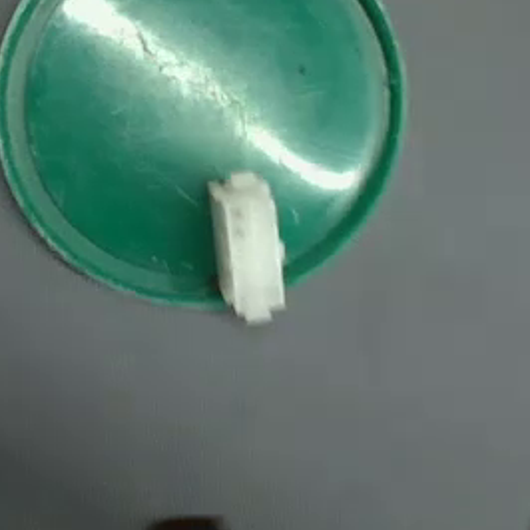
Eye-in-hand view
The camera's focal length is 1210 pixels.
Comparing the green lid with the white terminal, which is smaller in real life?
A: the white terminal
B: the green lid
A
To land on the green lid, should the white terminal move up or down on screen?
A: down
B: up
B
